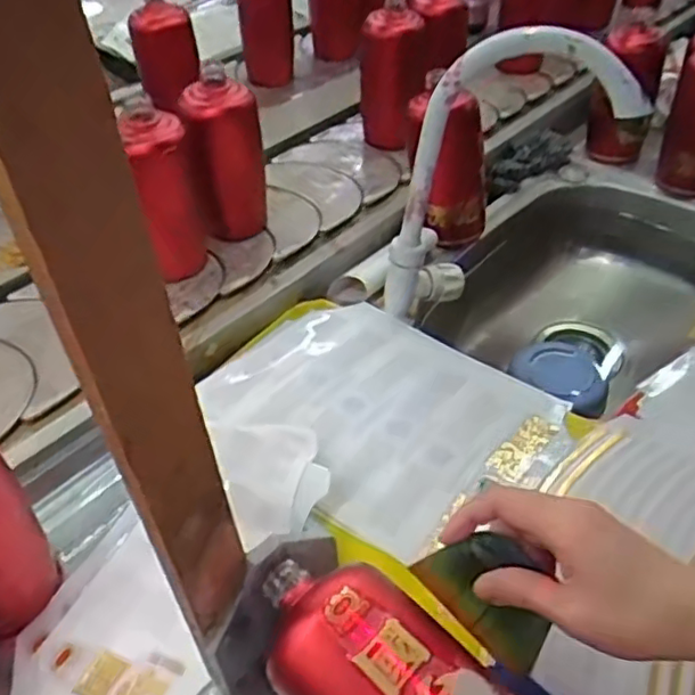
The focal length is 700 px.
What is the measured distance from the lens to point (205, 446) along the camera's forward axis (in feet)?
1.070

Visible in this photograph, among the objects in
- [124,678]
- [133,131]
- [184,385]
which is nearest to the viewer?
[184,385]

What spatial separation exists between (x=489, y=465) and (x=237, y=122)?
43.6 cm

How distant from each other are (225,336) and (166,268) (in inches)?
5.56

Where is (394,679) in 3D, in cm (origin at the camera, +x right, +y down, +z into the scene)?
(2.3, 15.9, 33.2)

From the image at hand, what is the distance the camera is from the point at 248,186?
810 mm

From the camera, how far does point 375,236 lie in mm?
803

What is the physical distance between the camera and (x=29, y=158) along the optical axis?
0.207 meters

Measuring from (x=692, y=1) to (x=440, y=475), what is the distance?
1.617 meters

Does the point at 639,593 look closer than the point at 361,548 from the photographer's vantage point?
Yes

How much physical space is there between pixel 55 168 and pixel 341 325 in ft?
1.704

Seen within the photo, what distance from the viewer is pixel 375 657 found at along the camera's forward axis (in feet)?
1.107

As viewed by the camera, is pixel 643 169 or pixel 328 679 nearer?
pixel 328 679

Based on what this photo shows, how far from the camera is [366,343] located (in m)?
0.704

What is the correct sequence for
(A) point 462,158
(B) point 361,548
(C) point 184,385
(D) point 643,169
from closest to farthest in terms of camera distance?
(C) point 184,385
(B) point 361,548
(A) point 462,158
(D) point 643,169

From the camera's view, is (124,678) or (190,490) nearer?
(190,490)

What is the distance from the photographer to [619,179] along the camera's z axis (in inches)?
39.54

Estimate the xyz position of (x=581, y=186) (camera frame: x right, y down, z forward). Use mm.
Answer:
(339, -233, 1007)

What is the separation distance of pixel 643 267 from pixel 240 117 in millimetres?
567

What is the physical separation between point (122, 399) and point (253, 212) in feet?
1.933

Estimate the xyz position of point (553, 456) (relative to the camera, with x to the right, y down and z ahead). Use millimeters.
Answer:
(173, 92, 586)

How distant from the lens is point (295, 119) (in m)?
1.166

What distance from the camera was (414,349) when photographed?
690mm
